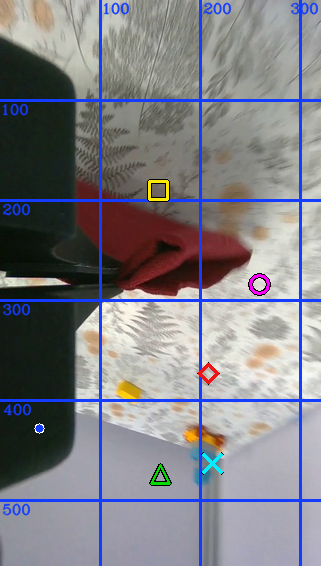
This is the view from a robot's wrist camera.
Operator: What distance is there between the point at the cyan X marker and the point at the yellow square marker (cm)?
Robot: 67.2 cm.
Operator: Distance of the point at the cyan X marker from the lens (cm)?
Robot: 69.9 cm.
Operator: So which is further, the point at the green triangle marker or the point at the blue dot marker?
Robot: The point at the green triangle marker.
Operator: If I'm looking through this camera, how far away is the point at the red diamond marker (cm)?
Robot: 56.6 cm.
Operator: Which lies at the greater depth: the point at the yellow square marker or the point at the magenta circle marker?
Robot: The point at the magenta circle marker.
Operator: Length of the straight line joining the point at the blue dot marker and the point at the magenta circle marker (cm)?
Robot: 40.2 cm.
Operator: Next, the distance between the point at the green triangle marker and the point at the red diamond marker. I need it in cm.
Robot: 46.4 cm.
